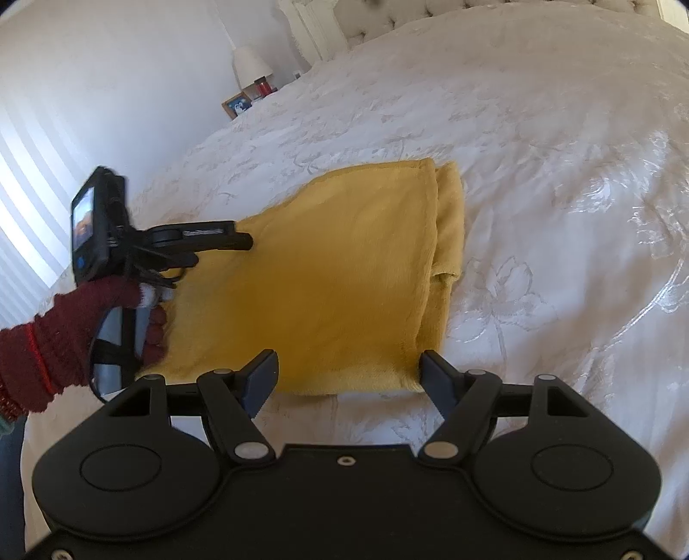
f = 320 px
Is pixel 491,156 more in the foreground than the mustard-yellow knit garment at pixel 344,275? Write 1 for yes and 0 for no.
0
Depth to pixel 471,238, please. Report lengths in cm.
Approximately 20.8 cm.
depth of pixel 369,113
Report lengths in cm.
Maybe 49.0 cm.
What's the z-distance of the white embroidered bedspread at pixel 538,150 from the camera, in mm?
Estimated at 240 mm.
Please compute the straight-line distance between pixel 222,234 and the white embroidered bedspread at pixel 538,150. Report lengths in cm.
roughly 29.7 cm
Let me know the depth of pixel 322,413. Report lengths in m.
Its depth is about 0.165 m.
